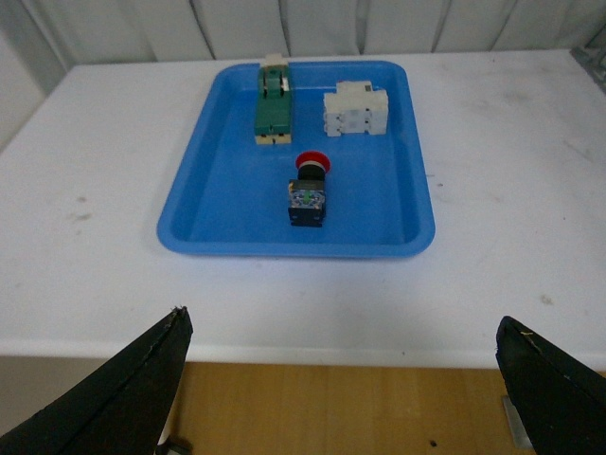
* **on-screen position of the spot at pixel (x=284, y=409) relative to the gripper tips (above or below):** below
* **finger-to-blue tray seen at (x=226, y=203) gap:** 13.4 inches
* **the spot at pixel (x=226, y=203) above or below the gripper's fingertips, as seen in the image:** above
